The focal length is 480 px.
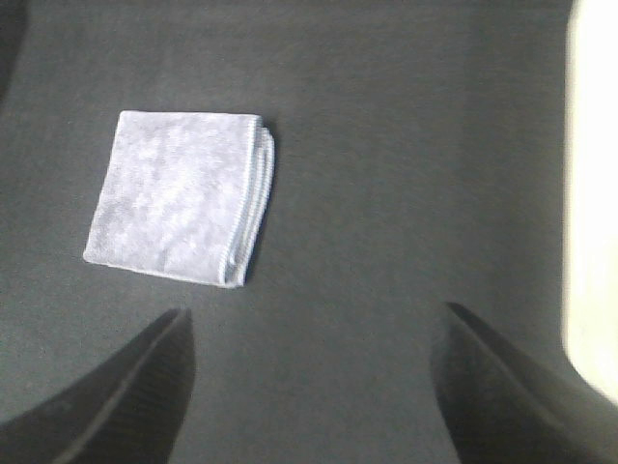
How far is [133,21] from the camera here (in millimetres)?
539

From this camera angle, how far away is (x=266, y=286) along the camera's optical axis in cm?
43.5

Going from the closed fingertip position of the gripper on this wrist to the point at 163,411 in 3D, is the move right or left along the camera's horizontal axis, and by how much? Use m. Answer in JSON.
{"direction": "left", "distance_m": 0.029}

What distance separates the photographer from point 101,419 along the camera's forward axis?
0.072m

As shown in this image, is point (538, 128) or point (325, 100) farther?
point (325, 100)

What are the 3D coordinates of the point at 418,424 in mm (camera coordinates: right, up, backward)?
(85, -162, -378)

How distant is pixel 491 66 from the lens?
1.391 ft

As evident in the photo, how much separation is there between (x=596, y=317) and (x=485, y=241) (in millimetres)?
94

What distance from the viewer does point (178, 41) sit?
1.697 feet

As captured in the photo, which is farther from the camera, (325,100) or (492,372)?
(325,100)

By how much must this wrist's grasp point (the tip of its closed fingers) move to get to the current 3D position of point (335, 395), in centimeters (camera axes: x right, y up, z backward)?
(2.1, -11.7, -27.8)

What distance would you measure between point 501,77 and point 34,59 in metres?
0.511

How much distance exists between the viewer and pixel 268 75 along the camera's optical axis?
1.574ft

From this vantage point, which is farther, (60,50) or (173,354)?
(60,50)

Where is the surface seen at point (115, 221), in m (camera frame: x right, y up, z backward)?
(-0.189, -0.006, -0.474)

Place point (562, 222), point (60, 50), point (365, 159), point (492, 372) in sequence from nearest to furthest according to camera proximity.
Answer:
point (492, 372), point (562, 222), point (365, 159), point (60, 50)

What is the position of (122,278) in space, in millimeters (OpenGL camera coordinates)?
(-184, -62, -478)

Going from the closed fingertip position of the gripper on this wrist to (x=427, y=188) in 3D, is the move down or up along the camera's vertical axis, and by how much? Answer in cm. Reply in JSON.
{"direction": "up", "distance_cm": 5.4}

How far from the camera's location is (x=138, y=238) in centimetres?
46.1

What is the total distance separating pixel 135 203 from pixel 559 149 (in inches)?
15.04

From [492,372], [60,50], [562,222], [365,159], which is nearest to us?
[492,372]

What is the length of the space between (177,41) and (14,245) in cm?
28.0

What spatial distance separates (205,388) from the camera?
42.9 centimetres

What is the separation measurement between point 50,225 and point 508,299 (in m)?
0.453

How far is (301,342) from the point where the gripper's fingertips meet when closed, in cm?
30.5

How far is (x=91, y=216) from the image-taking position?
504 mm

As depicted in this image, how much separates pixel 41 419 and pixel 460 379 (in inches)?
3.06
